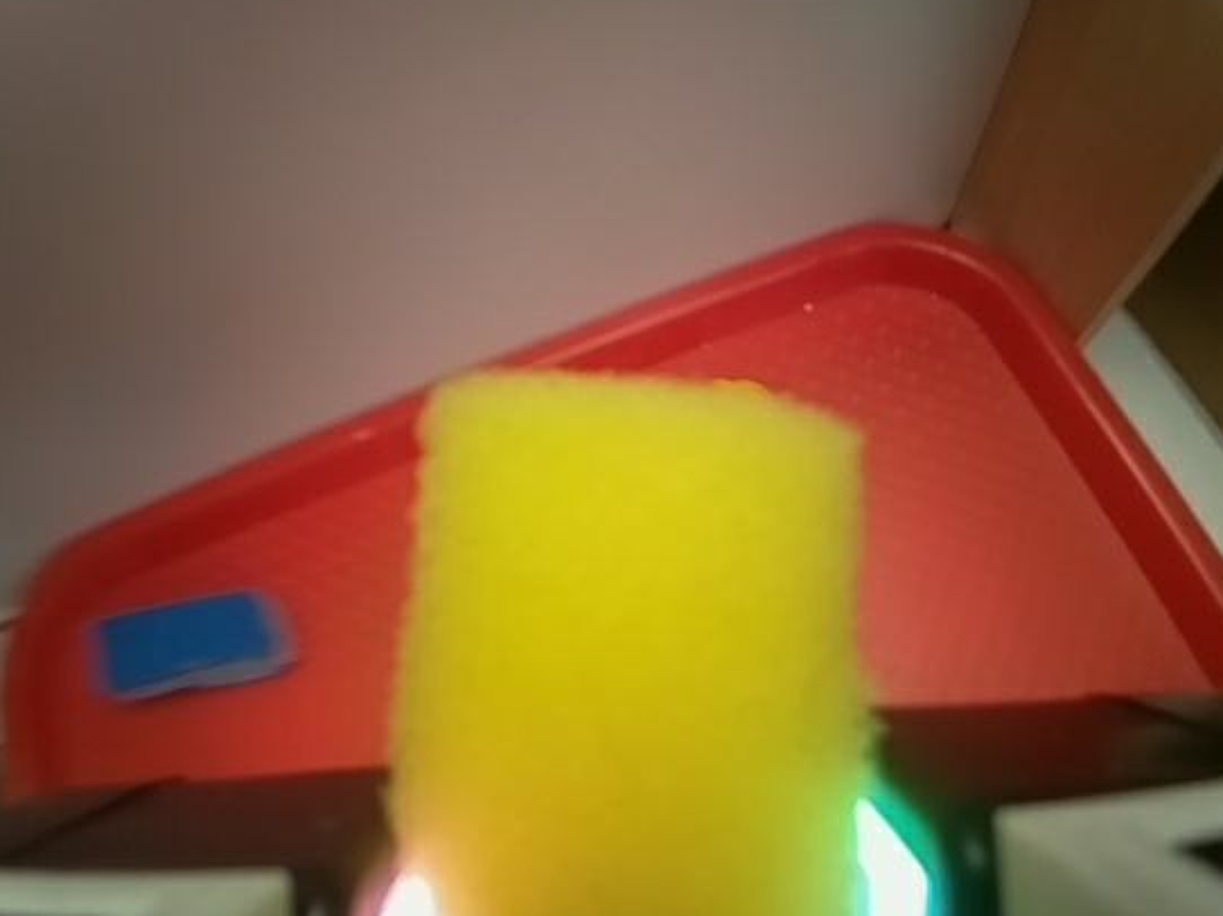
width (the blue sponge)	3.2 cm.
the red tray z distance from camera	24.9 cm.
